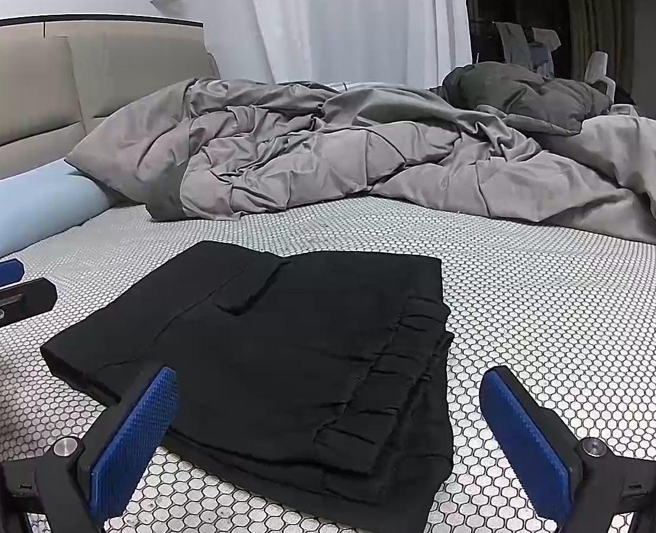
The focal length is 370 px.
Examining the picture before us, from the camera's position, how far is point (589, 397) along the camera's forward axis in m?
0.211

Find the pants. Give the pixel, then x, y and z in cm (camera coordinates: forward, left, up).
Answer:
(289, 352), at (24.6, 2.6, -5.9)

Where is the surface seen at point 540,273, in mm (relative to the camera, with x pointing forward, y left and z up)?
(397, -262, -9)

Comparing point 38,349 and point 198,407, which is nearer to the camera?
point 198,407

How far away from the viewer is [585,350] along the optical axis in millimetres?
261

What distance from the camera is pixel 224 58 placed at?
62.44 inches

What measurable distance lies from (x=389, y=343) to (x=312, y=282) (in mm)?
115

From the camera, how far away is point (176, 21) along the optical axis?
125.4cm

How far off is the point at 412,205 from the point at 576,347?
44.9 centimetres

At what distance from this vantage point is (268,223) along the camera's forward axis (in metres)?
0.639

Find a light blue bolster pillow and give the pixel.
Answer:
(29, 206)

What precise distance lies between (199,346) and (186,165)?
57.0cm

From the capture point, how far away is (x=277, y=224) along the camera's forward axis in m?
0.629

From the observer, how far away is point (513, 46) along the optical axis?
2.550 meters

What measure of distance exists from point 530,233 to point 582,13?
13.264 feet

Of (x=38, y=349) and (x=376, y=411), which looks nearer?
(x=376, y=411)

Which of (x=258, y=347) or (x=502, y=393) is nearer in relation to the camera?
(x=502, y=393)

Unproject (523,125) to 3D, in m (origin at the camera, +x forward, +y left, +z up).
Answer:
(0.611, -0.386, 0.277)

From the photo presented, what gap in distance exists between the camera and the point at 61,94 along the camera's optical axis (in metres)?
0.815
